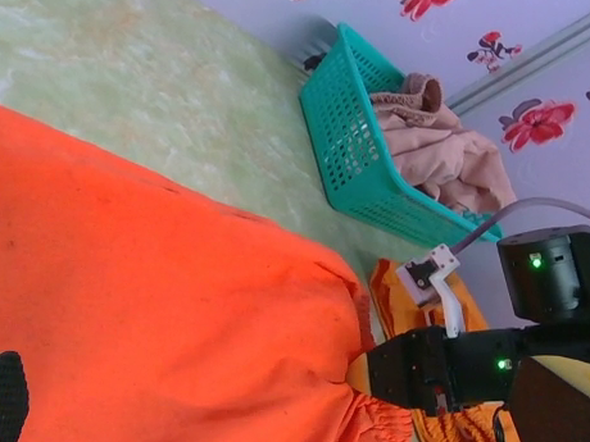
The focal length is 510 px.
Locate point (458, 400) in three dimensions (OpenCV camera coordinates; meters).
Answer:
(0.125, 0.138, 0.405)

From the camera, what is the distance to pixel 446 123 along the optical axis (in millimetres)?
711

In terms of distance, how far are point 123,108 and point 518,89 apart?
0.736 meters

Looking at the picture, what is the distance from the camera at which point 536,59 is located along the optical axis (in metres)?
0.866

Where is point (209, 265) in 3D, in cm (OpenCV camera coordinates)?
(-6.4, 3.3, 37.6)

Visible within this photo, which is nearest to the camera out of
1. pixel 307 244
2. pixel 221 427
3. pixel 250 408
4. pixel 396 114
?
pixel 221 427

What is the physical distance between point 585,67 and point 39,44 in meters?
0.829

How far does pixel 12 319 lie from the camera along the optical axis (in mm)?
253

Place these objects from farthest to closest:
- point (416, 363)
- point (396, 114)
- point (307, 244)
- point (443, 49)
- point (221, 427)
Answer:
point (443, 49) → point (396, 114) → point (307, 244) → point (416, 363) → point (221, 427)

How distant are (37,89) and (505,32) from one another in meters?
0.728

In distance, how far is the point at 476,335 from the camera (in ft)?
1.359

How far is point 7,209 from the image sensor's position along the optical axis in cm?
26.8

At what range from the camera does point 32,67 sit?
0.351 meters

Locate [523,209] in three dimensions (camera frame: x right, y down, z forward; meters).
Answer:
(0.377, -0.020, 0.856)

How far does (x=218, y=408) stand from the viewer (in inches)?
13.18

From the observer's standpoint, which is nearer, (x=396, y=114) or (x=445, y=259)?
(x=445, y=259)

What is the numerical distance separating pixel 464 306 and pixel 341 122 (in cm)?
28.5

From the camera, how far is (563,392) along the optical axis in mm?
83

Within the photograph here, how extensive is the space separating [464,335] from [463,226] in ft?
0.888

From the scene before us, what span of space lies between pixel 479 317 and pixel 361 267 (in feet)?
0.786

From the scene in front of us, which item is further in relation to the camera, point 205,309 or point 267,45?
point 267,45

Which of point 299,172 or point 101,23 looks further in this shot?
point 299,172

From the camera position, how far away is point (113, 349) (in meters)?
0.292
